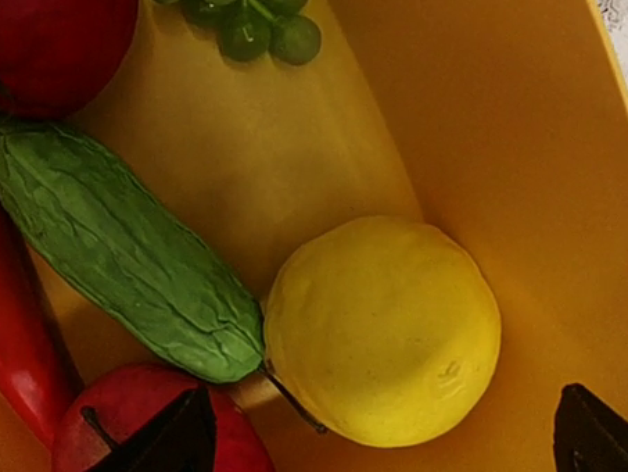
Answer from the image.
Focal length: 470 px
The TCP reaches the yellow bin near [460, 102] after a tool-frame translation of 2.1 cm to the right, 5.3 cm up and 5.7 cm forward.
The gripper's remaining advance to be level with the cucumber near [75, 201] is 3.8 cm.
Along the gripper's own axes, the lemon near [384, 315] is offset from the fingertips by 0.0 cm to the right, 0.4 cm up and 3.0 cm forward.
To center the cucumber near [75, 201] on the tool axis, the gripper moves 8.8 cm to the left and 3.2 cm up.
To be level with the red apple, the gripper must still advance 1.9 cm.
